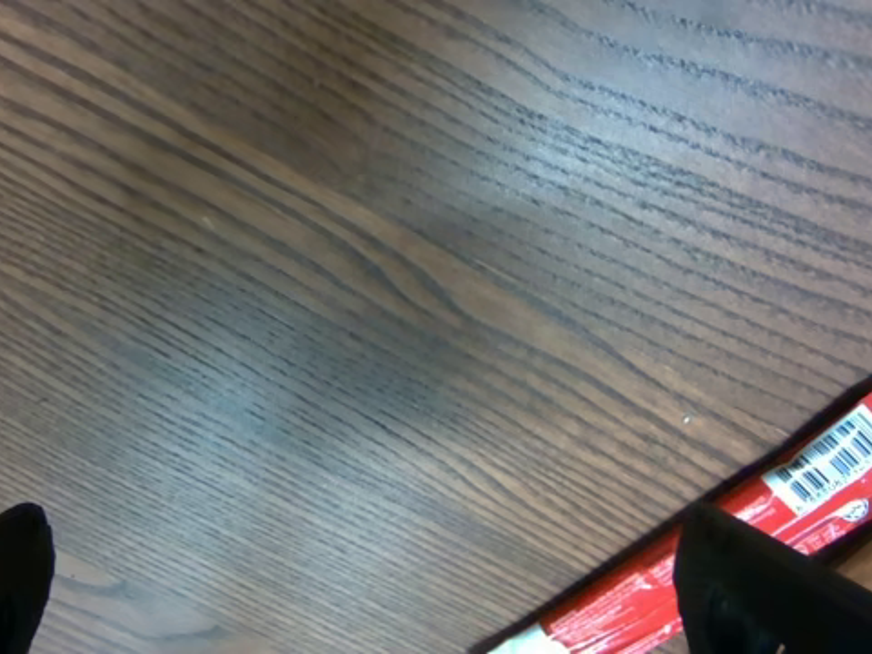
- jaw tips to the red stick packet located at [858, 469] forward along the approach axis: 2.3 inches
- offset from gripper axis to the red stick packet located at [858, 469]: right by 5.6 inches, then down by 1.4 inches
